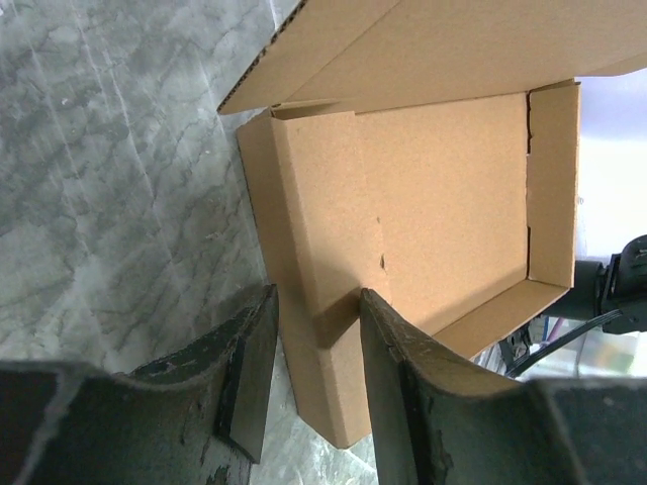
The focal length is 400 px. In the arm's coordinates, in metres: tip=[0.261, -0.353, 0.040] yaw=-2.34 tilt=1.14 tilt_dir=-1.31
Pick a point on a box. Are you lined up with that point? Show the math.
Box: pixel (409, 159)
Going straight down, the gripper lands at: (325, 295)
Error right in the picture ~ 0.068 m
Error up in the picture ~ 0.064 m
Picture right, in the arm's axes = (cos(yaw), sin(yaw)) = (cos(-2.34), sin(-2.34)) = (-0.696, -0.718)
Picture up, in the arm's axes = (-sin(yaw), cos(yaw)) = (0.718, -0.696)
Move = error right * picture right + error up * picture up = 0.068 * (-0.696, -0.718) + 0.064 * (0.718, -0.696) = (-0.001, -0.093) m
New position = tip + move = (0.261, -0.353) + (-0.001, -0.093) = (0.260, -0.446) m
Distance to move = sqrt((-0.001)**2 + (-0.093)**2) = 0.093 m
Lined up (within 0.02 m)? 0.093 >= 0.02, so no
